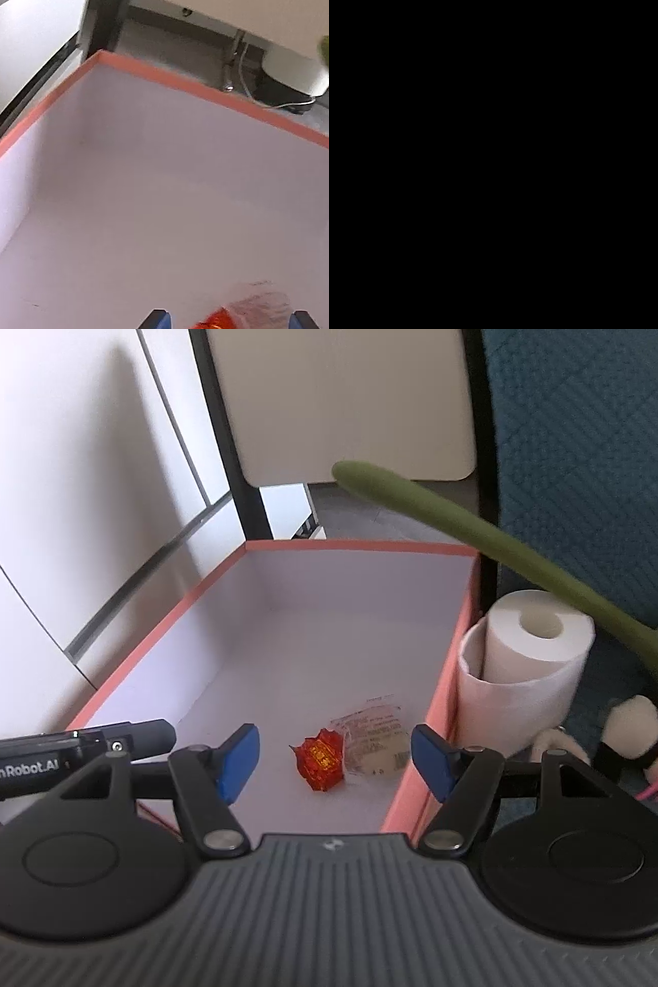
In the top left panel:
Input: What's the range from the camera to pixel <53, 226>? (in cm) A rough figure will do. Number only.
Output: 39
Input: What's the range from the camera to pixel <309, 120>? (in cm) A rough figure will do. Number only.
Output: 172
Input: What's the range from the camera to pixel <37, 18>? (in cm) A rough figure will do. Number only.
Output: 65
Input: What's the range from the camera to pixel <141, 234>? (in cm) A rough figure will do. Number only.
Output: 41
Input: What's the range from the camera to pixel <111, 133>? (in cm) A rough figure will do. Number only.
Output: 48
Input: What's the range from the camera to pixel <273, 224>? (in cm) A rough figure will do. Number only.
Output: 47
